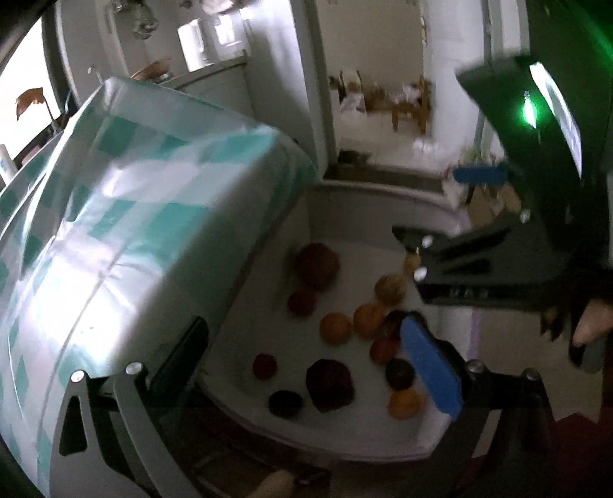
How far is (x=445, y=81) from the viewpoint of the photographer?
3.674ft

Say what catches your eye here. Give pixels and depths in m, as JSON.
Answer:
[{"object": "green-and-white checked cloth", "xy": [127, 215], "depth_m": 0.164}, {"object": "white box", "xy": [345, 444], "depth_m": 0.164}]

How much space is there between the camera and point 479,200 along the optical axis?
84.1 cm

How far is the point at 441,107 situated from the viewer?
1302mm

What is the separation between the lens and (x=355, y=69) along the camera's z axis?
1.954 m

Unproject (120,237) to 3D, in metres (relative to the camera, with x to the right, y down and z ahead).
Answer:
(-0.148, -0.011, 0.145)

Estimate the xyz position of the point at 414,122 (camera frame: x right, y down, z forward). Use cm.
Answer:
(97.2, -115.6, 172.2)

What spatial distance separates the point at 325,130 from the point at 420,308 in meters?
1.257

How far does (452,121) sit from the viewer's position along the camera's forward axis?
1181mm

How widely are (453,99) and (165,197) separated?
67.59 inches

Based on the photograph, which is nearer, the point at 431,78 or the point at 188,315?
the point at 188,315

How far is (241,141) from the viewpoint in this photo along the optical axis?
21.2 centimetres

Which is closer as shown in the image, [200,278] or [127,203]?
[200,278]

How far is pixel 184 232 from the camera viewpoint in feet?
0.448

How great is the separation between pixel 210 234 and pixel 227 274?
3.4 cm

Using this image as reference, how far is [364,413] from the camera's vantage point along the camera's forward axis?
0.768 feet

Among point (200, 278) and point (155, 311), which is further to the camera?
point (200, 278)

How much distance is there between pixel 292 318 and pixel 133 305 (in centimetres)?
25.7
